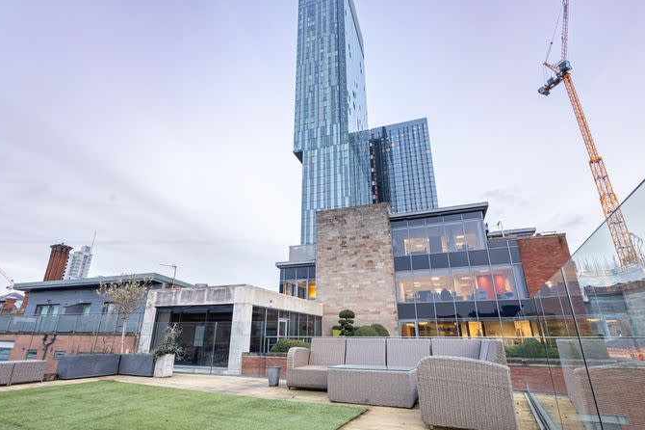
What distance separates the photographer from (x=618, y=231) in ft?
5.95

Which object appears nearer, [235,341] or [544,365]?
[544,365]

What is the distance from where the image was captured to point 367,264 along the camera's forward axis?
16960 mm

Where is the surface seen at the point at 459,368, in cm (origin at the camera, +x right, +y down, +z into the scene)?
(173, 195, 374)

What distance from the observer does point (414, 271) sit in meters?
16.3

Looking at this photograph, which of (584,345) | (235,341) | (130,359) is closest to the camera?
(584,345)

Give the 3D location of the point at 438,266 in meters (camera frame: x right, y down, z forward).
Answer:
(6.17, 2.79, 16.01)

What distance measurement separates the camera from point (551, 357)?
13.0ft

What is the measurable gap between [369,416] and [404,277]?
12706mm

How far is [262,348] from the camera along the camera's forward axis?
11.7 m

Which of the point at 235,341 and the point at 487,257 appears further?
the point at 487,257

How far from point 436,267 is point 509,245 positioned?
12.0 feet

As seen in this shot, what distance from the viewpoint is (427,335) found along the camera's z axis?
595 inches

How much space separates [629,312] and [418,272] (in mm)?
15589

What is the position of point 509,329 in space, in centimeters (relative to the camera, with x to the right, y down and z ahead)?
(886, 544, 1415)

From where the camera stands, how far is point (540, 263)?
47.7 ft

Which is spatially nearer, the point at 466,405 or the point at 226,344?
the point at 466,405

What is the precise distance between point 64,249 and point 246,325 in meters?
24.4

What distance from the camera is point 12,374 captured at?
6.51 meters

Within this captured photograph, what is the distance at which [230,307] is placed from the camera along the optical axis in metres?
12.0

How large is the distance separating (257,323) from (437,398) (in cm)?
930

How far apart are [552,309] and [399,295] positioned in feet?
43.8

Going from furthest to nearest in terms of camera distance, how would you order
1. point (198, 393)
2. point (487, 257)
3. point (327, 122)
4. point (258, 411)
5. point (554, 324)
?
point (327, 122) → point (487, 257) → point (198, 393) → point (258, 411) → point (554, 324)
